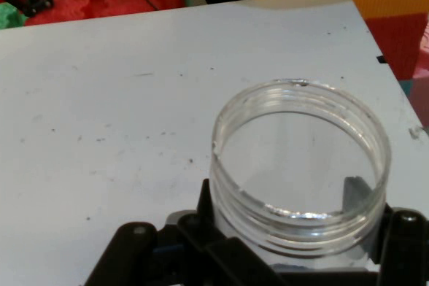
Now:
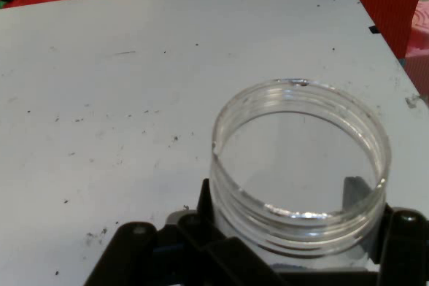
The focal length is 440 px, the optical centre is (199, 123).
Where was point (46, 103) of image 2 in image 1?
[68, 122]
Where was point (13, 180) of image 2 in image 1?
[38, 196]
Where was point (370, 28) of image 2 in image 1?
[378, 57]
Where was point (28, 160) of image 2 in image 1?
[52, 177]
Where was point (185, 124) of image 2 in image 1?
[199, 147]
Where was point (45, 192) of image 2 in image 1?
[68, 208]
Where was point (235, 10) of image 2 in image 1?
[248, 35]
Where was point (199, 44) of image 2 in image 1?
[213, 68]
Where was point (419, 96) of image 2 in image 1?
[422, 128]
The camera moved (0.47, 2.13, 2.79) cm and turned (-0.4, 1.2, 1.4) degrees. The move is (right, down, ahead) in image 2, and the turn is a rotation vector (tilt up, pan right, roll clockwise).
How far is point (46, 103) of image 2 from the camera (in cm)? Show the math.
In image 1: (68, 122)
Lens distortion: small
Without the rotation = (68, 122) rotated by (0.4, -1.2, -1.4) degrees = (58, 122)
Disparity in y = 122 − 103 = 19 px
Pixels from centre = 122 − 123 = -1 px
Depth = (focal length × move down − pixels from centre × move ahead) ÷ disparity = (440 × 2.13 − (-1) × 2.79) ÷ 19 = (937.2 − (-2.79)) ÷ 19 = 939.99 ÷ 19 = 49.5 cm
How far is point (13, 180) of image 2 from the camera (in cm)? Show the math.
In image 1: (38, 196)
Lens distortion: small
Without the rotation = (38, 196) rotated by (0.4, -1.2, -1.4) degrees = (29, 197)
Disparity in y = 197 − 180 = 17 px
Pixels from centre = 197 − 123 = 74 px
Depth = (focal length × move down − pixels from centre × move ahead) ÷ disparity = (440 × 2.13 − 74 × 2.79) ÷ 17 = (937.2 − 206.46) ÷ 17 = 730.74 ÷ 17 = 43.0 cm
